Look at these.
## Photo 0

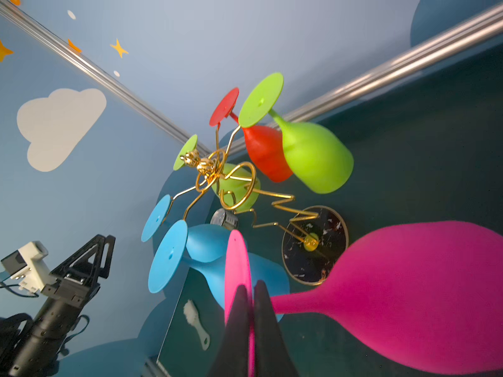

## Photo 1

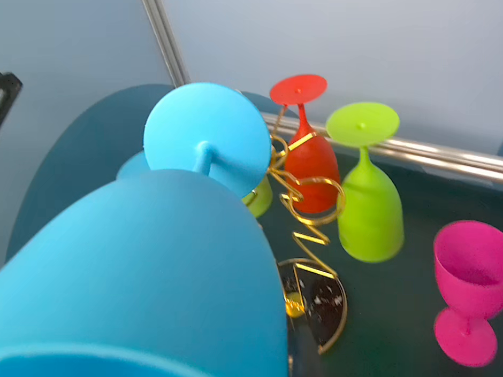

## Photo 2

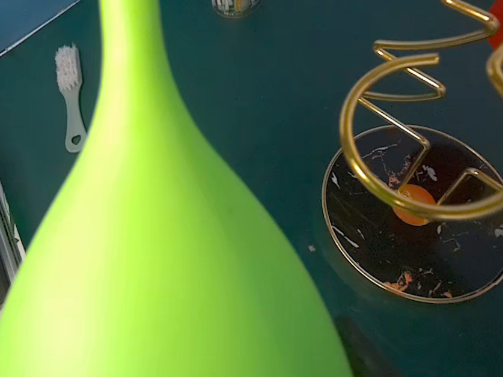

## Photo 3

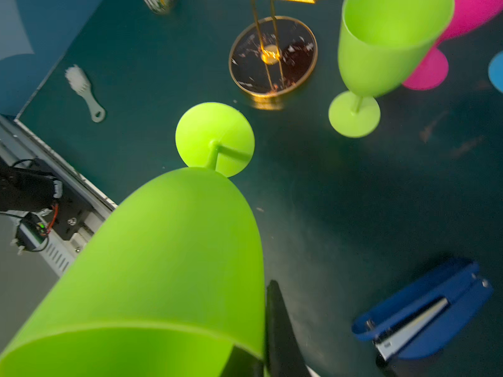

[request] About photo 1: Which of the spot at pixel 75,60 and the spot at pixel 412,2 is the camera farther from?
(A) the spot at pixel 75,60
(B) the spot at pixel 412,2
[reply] (A)
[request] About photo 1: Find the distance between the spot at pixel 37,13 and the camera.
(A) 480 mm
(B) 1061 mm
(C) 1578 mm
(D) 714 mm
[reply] (D)
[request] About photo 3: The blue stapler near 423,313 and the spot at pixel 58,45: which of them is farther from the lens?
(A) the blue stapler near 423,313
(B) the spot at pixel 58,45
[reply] (B)
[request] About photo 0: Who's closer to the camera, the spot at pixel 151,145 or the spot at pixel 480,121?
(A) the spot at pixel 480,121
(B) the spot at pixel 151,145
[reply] (A)
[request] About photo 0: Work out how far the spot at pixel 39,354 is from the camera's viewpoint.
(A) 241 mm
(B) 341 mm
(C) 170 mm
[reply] (B)
